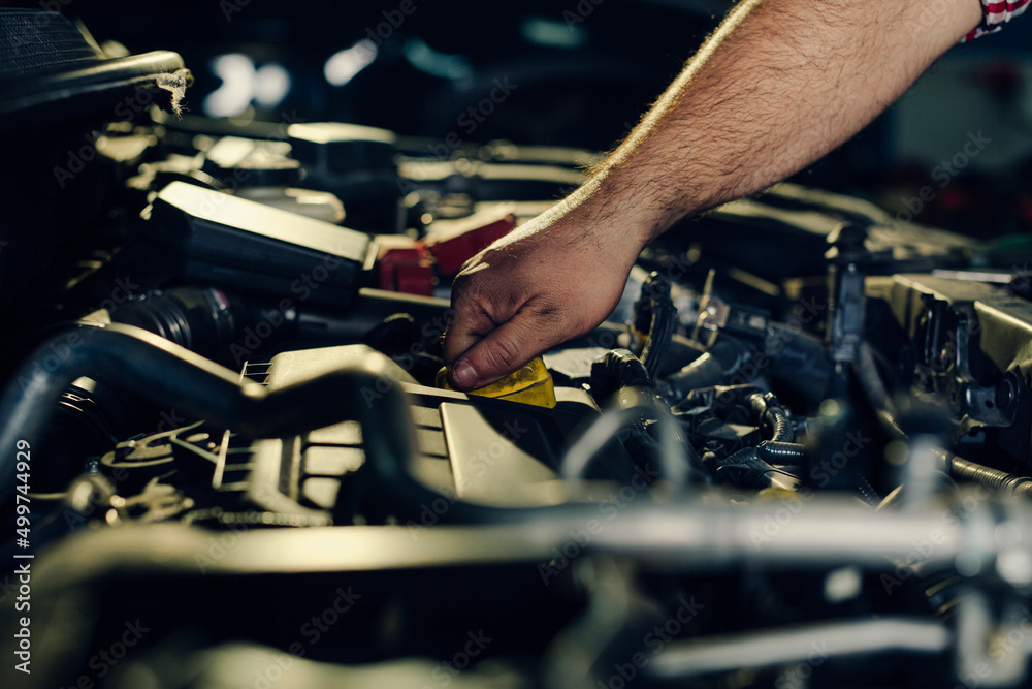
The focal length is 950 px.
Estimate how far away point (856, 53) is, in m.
0.63
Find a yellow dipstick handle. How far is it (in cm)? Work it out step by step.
Position in the image: (515, 384)
Endpoints: (437, 382), (554, 386)
Size in the image = √((554 − 437)² + (386 − 382)²) = 117 px
True size ≈ 7.0 cm
Distance from the camera = focal length × true size ÷ size in the image = 950 × 7.0 ÷ 117 = 56.8 cm
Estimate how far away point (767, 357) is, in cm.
70.5
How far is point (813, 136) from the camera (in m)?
0.64
